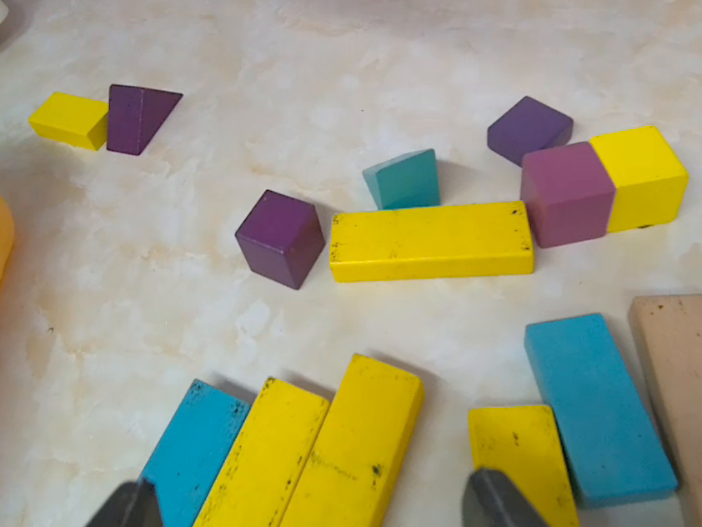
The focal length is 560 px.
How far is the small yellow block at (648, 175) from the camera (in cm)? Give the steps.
Physical span ≈ 2.9 cm
Opposite edges: (614, 182), (684, 169)
Span in pixels = sqrt((684 - 614)^2 + (182 - 169)^2) = 71 px
Distance from the camera = focal length * physical span / span in pixels = 560 * 2.9 / 71 = 22.9 cm
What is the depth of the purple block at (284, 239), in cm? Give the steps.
Physical span ≈ 3.8 cm
Opposite edges: (247, 216), (316, 259)
Span in pixels = sqrt((316 - 247)^2 + (259 - 216)^2) = 81 px
Distance from the camera = focal length * physical span / span in pixels = 560 * 3.8 / 81 = 26.3 cm
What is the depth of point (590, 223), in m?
0.25
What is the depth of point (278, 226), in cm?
26.1
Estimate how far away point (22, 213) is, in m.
0.35
